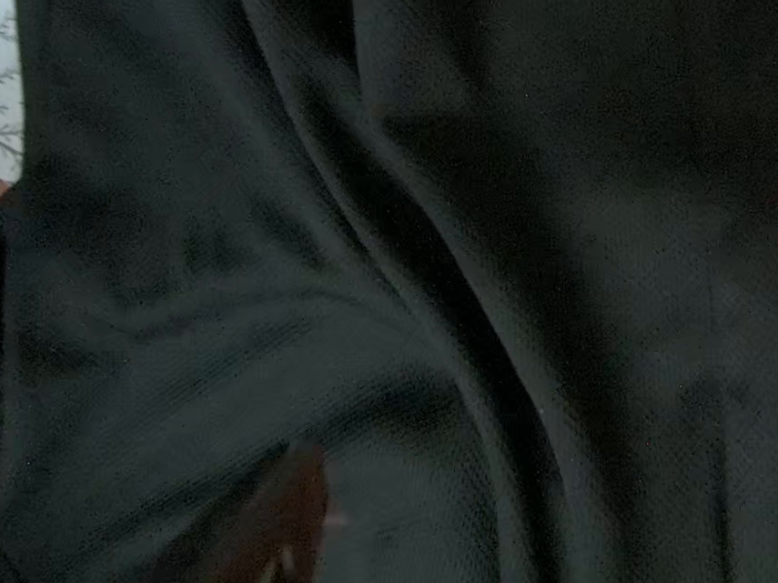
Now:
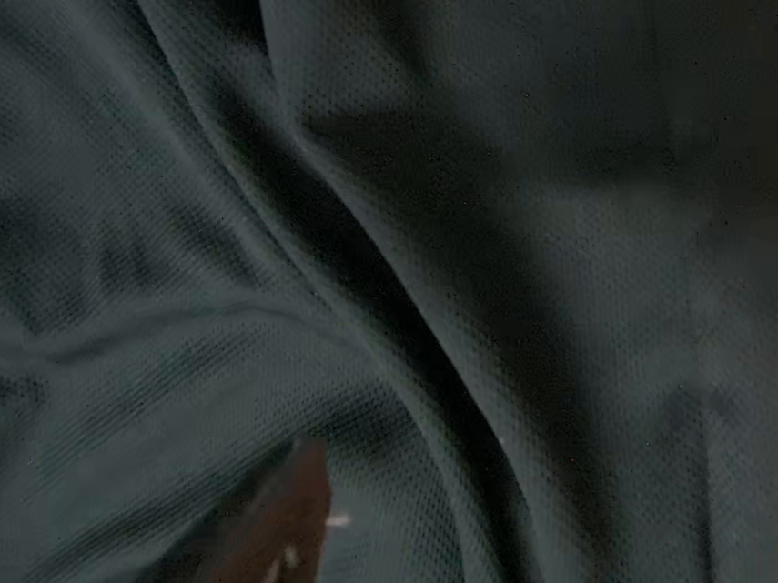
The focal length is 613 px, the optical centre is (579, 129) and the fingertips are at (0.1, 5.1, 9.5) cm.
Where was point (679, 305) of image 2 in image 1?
[702, 300]
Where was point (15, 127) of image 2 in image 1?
[121, 126]
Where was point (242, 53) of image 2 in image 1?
[331, 64]
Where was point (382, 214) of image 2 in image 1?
[447, 206]
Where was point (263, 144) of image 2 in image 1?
[345, 142]
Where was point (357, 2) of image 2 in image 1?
[434, 23]
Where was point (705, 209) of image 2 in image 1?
[728, 213]
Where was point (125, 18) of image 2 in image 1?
[232, 33]
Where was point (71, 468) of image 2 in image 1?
[139, 439]
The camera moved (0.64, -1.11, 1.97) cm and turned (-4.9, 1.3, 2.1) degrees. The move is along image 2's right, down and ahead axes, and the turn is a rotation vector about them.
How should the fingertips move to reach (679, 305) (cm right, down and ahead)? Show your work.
Same point in image 1: (702, 300)
Lens distortion: small
Without the rotation = (702, 300) rotated by (4.9, -1.3, -2.1) degrees = (690, 240)
Parallax in y = 240 − 305 = -65 px
Pixels from centre = 240 − 129 = 111 px
Depth = (focal length × move down − pixels from centre × move ahead) / parallax = (613 × (-1.11) − 111 × 1.97) / (-65) = (-680.43 − 218.67) / (-65) = -899.1 / (-65) = 13.8 cm
Right of the camera ≈ 2.3 cm
Down from the camera ≈ 3.7 cm
From the fingertips = (right, down, depth) − fingertips = (2.3, 3.7, 13.8) − (0.1, 5.1, 9.5) = (2.2, -1.4, 4.3) cm
Between the fingers? no
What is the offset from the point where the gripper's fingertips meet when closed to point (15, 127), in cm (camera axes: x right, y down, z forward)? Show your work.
Same point in image 1: (121, 126)
Lens distortion: small
Without the rotation = (121, 126) rotated by (4.9, -1.3, -2.1) degrees = (97, 90)
Parallax in x = 97 − 15 = 82 px
Pixels from centre = 97 − 579 = -482 px
Depth = (focal length × move right − pixels from centre × move ahead) / parallax = (613 × 0.64 − (-482) × 1.97) / 82 = (392.32 − (-949.54)) / 82 = 1341.86 / 82 = 16.4 cm
Right of the camera = (x − centre x) × depth / focal length = (15 − 579) × 16.4 / 613 = -15.1 cm
Down from the camera = (y − centre y) × depth / focal length = (127 − 129) × 16.4 / 613 = -0.1 cm
From the fingertips = (right, down, depth) − fingertips = (-15.1, -0.1, 16.4) − (0.1, 5.1, 9.5) = (-15.2, -5.2, 6.9) cm
Between the fingers? no
